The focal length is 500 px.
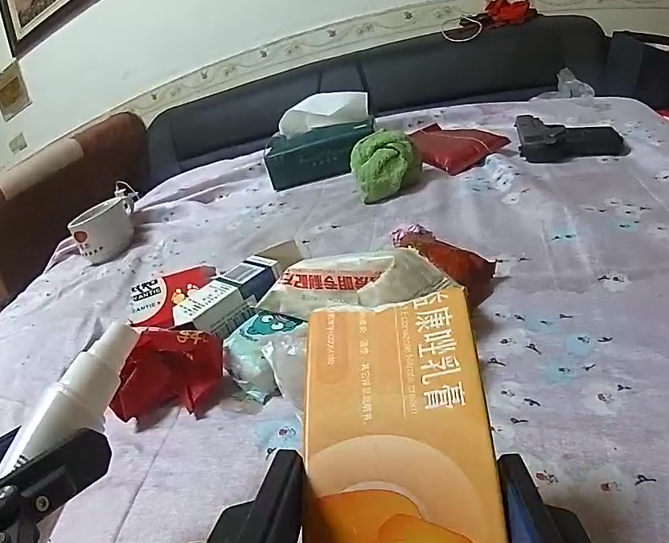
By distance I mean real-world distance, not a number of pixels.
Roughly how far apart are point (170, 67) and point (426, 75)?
3.807 ft

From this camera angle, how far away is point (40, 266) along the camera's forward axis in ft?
5.207

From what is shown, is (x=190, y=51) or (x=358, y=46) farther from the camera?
(x=190, y=51)

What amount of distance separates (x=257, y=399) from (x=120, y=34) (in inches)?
89.83

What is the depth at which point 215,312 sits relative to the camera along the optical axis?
12.33 inches

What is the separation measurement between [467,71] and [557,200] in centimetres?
123.3

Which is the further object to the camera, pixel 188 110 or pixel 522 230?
pixel 188 110

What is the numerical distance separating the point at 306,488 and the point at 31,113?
294.5 cm

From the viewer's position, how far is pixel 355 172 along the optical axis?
50.9 centimetres

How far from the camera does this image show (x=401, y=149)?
0.486 metres

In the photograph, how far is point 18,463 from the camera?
141 mm

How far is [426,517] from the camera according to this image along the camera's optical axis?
92 millimetres

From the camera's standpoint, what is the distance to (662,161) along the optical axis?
401 millimetres

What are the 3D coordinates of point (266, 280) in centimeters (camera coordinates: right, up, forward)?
(-4.7, -0.6, 33.8)

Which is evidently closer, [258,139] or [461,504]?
[461,504]

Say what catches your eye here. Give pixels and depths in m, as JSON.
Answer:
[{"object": "orange medicine box", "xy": [405, 489], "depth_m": 0.097}]

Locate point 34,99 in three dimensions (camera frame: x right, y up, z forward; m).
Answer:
(-1.663, 0.993, 2.249)

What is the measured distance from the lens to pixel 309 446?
0.366 ft
